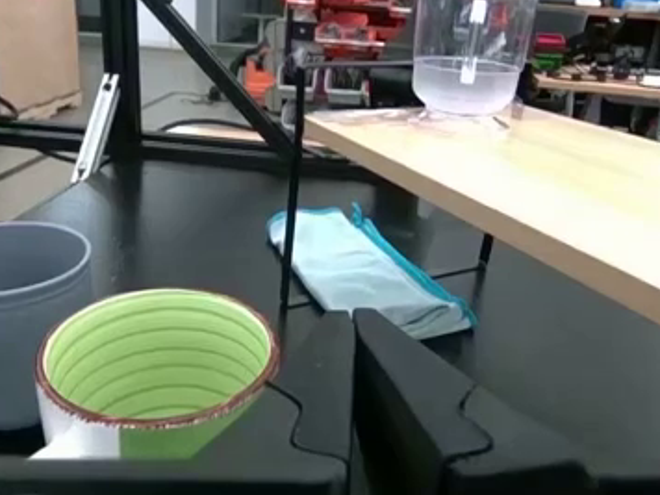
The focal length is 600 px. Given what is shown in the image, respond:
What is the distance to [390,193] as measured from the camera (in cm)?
72.3

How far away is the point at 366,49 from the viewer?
228.7 cm

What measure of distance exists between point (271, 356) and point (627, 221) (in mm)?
159

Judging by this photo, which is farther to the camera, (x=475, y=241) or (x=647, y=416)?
(x=475, y=241)

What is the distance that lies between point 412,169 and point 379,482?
23.3 cm

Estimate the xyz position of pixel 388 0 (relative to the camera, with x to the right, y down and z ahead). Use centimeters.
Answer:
(22.4, -95.8, 232.4)

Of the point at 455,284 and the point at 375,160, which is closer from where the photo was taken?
the point at 375,160

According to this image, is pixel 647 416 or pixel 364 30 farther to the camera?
pixel 364 30

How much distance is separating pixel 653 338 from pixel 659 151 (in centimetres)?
14.9

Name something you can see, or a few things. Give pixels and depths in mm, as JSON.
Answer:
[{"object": "green mug", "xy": [158, 371], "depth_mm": 263}]

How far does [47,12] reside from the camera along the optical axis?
3.392m

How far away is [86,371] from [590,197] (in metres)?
0.236

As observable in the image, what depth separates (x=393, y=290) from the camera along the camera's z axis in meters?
0.462

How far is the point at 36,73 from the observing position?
3.415 m

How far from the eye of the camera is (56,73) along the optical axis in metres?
3.552

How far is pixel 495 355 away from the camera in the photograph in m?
0.423

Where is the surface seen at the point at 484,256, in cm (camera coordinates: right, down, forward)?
(13.9, 0.8, 55.5)

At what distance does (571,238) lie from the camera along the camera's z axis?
0.235 meters
